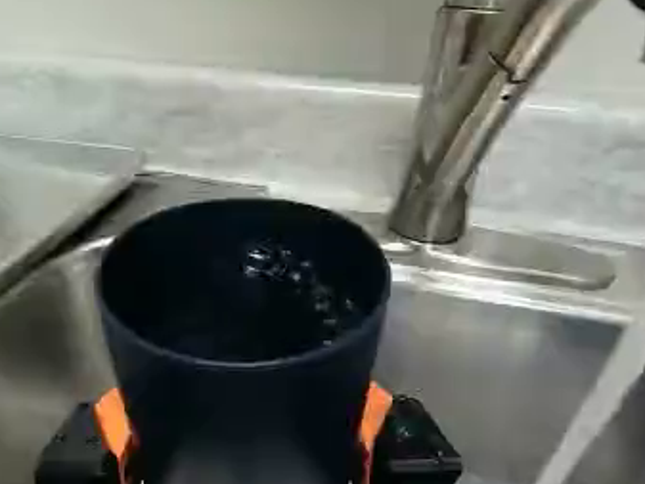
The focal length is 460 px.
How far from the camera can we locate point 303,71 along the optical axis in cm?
43.1

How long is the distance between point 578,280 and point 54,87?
0.484 metres

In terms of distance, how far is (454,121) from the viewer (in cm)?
28.7

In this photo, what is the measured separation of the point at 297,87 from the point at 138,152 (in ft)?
0.510

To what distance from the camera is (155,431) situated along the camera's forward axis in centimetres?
9.2

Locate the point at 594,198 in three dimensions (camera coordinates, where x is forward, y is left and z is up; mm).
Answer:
(417, -214, 33)

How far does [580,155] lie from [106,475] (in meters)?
0.410

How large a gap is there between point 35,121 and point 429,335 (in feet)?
1.444

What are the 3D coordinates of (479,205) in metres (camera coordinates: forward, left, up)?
(0.432, -0.132, 0.030)

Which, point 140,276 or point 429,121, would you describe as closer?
point 140,276

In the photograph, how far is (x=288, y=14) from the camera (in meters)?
0.412

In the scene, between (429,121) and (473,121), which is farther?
(429,121)

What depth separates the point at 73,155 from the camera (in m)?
0.431

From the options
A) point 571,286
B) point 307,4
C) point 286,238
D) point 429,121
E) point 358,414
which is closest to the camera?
point 358,414

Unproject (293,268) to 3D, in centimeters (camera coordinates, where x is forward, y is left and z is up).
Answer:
(13.7, 0.9, -0.8)

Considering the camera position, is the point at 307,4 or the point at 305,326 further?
the point at 307,4

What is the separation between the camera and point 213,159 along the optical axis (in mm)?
447

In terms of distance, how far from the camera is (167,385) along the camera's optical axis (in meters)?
0.083

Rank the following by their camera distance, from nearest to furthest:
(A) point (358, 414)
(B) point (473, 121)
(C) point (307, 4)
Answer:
(A) point (358, 414)
(B) point (473, 121)
(C) point (307, 4)

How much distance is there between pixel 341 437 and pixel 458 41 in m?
0.255

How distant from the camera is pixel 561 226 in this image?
0.426 meters

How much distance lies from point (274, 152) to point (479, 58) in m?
0.219

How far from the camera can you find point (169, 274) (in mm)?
124
